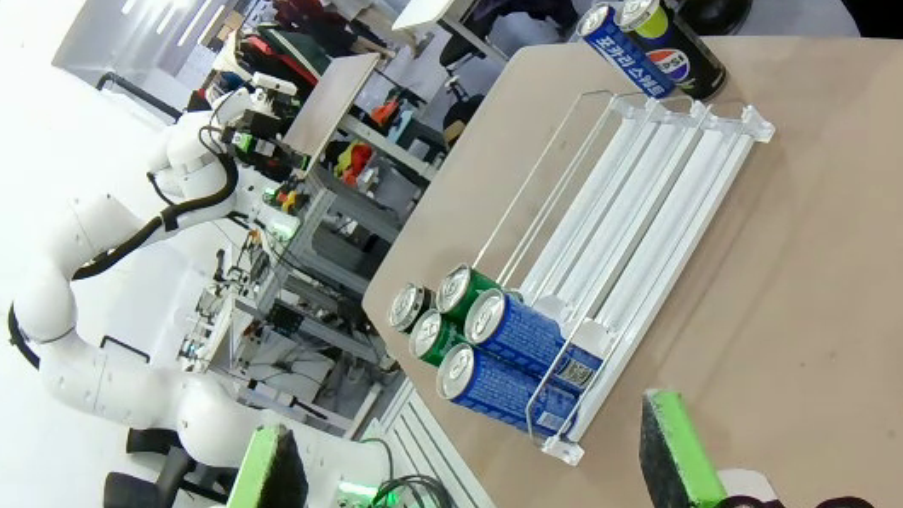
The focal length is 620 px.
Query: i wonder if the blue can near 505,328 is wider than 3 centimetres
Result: yep
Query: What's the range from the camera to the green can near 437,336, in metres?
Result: It's 0.58 metres away.
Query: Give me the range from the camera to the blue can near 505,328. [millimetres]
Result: I'd say 516 millimetres.
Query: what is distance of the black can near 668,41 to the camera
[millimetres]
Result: Roughly 614 millimetres from the viewpoint.
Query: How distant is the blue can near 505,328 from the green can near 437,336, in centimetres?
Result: They're about 9 centimetres apart.
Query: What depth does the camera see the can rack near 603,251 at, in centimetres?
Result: The depth is 67 centimetres.
